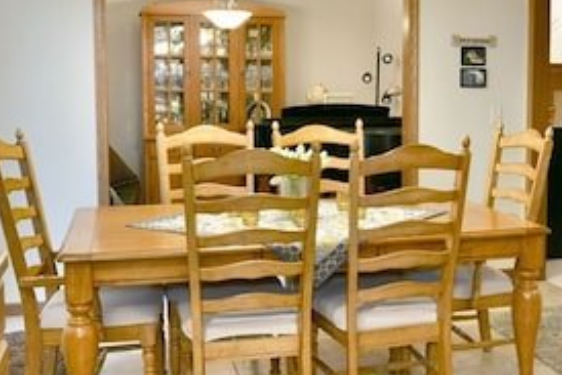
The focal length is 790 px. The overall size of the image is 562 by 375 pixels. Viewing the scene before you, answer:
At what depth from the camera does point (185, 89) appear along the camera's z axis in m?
7.33

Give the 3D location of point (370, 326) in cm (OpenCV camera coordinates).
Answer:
(32, 49, 278)

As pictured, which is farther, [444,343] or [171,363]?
[171,363]

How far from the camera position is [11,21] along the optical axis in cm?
441

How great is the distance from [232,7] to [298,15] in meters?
1.53

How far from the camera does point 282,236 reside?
257 cm

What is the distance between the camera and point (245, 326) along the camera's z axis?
271cm

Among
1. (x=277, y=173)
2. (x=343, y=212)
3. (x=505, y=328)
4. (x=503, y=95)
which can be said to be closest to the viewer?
(x=277, y=173)

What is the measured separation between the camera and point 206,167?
2.47m

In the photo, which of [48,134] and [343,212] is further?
[48,134]

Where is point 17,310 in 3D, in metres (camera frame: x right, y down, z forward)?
(-1.44, 0.67, 4.60)

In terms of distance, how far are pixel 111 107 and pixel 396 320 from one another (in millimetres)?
5482

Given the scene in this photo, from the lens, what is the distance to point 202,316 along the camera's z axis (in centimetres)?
267

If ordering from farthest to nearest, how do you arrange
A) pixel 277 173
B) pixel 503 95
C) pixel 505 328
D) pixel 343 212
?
pixel 503 95 → pixel 505 328 → pixel 343 212 → pixel 277 173

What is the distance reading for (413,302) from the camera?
288 centimetres

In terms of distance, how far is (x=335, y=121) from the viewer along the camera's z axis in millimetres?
6552

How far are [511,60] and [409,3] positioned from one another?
2.63ft

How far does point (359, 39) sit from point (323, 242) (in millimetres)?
5546

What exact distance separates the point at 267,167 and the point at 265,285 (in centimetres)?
74

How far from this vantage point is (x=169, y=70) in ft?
24.1

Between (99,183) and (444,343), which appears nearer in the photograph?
(444,343)

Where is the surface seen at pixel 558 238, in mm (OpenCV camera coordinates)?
(1985, 369, 5455)

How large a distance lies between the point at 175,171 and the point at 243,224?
2.93 feet
